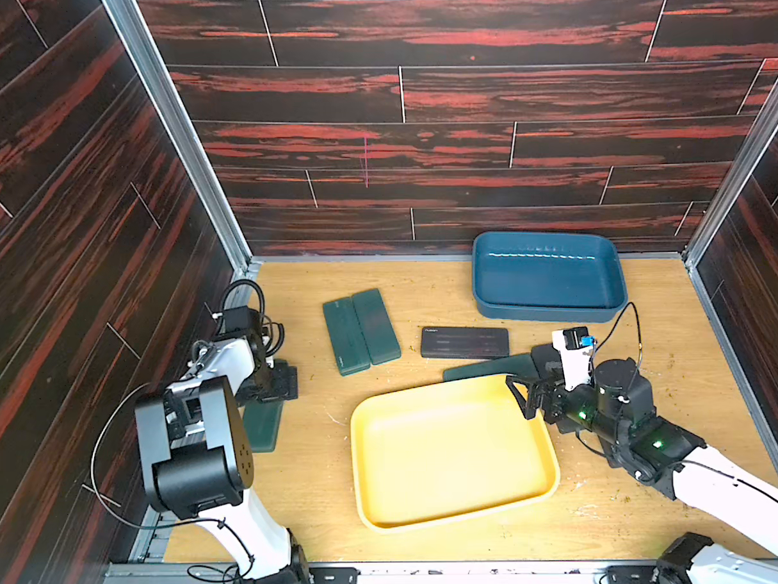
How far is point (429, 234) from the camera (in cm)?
119.6
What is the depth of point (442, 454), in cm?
89.3
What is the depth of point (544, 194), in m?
1.097
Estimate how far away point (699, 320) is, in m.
1.107
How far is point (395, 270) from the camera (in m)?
1.203
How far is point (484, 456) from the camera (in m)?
0.884
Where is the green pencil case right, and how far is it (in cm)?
(381, 346), 104.9 cm
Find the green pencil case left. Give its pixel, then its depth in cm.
(348, 339), 104.4 cm
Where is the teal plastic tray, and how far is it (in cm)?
(557, 278), 121.2 cm
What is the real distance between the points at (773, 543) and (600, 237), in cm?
79.2
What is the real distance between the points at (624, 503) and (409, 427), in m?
0.415
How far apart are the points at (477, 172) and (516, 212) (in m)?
0.159
